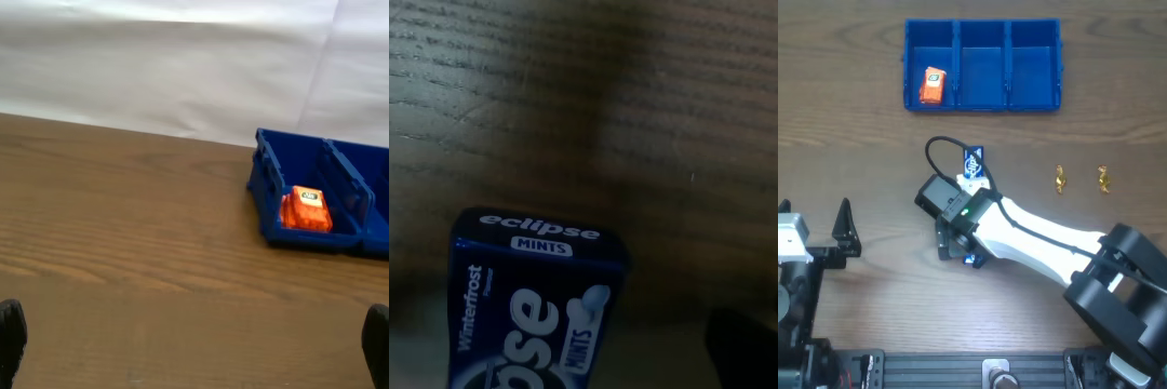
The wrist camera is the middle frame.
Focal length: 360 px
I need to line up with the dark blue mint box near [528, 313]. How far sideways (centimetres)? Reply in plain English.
The left-right offset of the dark blue mint box near [528, 313] with respect to the end effector is 0.4 centimetres left.
